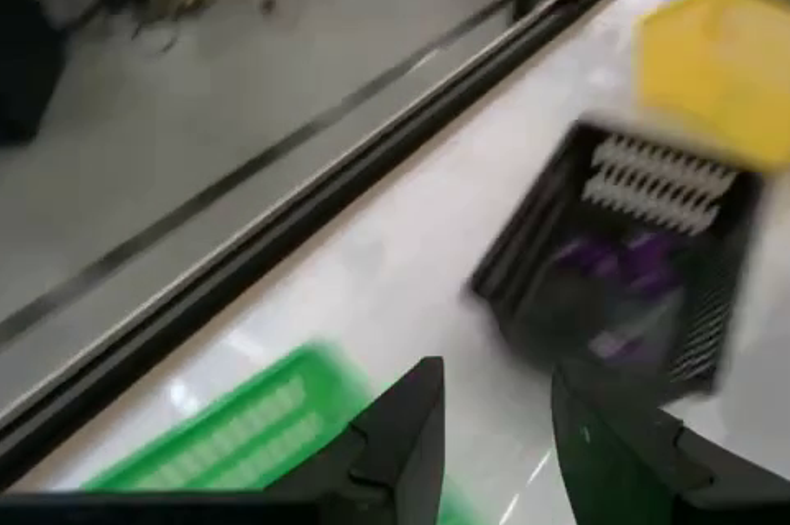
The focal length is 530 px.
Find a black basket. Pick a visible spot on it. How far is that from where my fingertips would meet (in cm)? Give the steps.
Where the fingertips would meet: pixel (500, 381), depth ≈ 11.0 cm
Black basket: pixel (674, 199), depth ≈ 31.4 cm
Forward = object depth − fingertip depth = 31.4 − 11.0 = 20.4 cm
Right of the fingertips ≈ 12.2 cm
Down from the fingertips ≈ -7.2 cm
Distance = √(forward² + right² + down²) = √(20.4² + 12.2² + (-7.2)²) = 24.8 cm
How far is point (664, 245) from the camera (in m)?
0.318
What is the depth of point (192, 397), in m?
0.268
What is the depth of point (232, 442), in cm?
21.3
